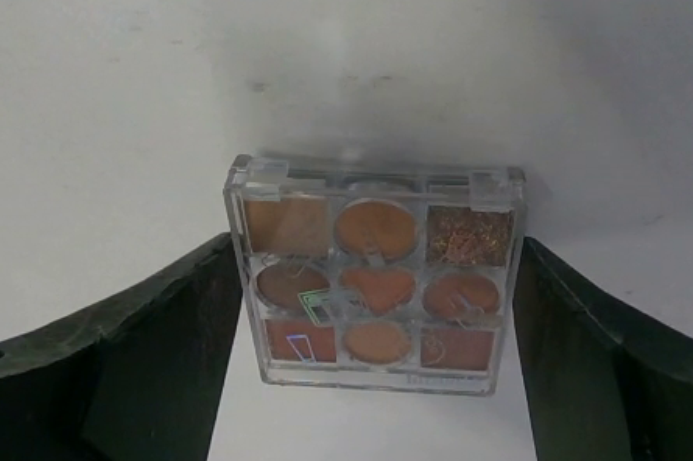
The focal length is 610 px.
gripper opening for the palette (cm)	6.3
depth of the palette (cm)	13.9
